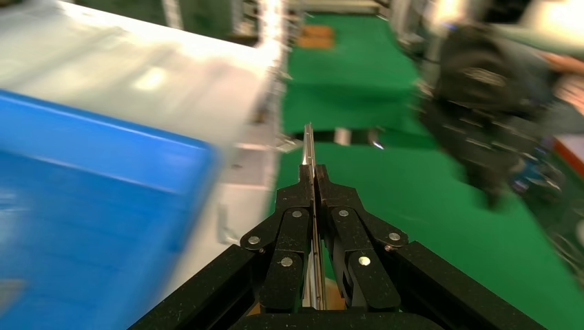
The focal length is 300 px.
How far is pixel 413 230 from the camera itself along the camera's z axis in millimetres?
630
